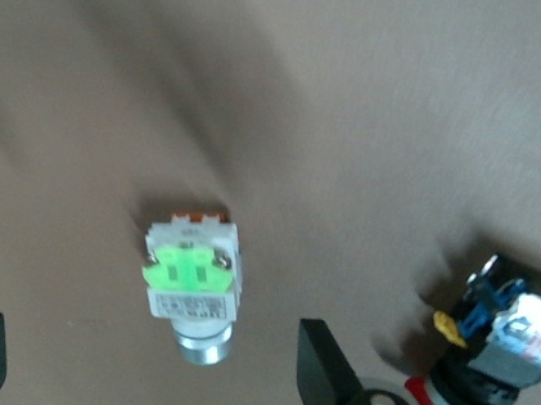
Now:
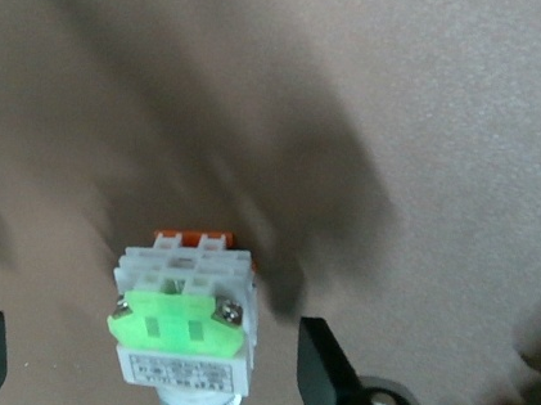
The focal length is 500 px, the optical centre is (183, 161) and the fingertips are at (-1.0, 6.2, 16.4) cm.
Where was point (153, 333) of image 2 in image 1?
[172, 277]
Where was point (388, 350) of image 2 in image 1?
[332, 296]
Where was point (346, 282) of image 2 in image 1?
[301, 247]
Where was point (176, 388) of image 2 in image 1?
[187, 319]
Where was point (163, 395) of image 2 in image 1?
[177, 325]
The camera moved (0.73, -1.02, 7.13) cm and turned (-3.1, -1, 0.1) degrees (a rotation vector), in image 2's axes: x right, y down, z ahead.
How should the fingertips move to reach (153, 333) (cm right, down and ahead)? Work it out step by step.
In image 1: (172, 277)
Lens distortion: small
Corrected for the turn = (172, 277) rotated by (3.1, 1, -0.1) degrees = (181, 249)
Shift in y = 249 - 333 = -84 px
Pixels from centre = 249 - 161 = 88 px
Depth = (focal length · move down - pixels from centre · move ahead) / shift = (500 · (-1.02) - 88 · 7.13) / (-84) = (-510 - 627.44) / (-84) = -1137.44 / (-84) = 13.5 cm
Right of the camera = (x - centre x) · depth / focal length = (153 - 183) · 13.5 / 500 = -0.8 cm
Down from the camera = (y - centre y) · depth / focal length = (333 - 161) · 13.5 / 500 = 4.6 cm
Offset = (right, down, depth) - fingertips = (-0.8, 4.6, 13.5) - (-1.0, 6.2, 16.4) = (0.2, -1.6, -2.9) cm
Between the fingers? maybe
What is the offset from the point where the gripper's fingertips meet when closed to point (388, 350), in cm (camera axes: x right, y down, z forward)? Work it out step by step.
In image 1: (332, 296)
Lens distortion: small
Corrected for the turn = (332, 296) rotated by (3.1, 1, -0.1) degrees = (340, 268)
Shift in y = 268 - 350 = -82 px
Pixels from centre = 268 - 161 = 107 px
Depth = (focal length · move down - pixels from centre · move ahead) / shift = (500 · (-1.02) - 107 · 7.13) / (-82) = (-510 - 762.91) / (-82) = -1272.91 / (-82) = 15.5 cm
Right of the camera = (x - centre x) · depth / focal length = (388 - 183) · 15.5 / 500 = 6.4 cm
Down from the camera = (y - centre y) · depth / focal length = (350 - 161) · 15.5 / 500 = 5.9 cm
Offset = (right, down, depth) - fingertips = (6.4, 5.9, 15.5) - (-1.0, 6.2, 16.4) = (7.4, -0.3, -0.9) cm
Between the fingers? no
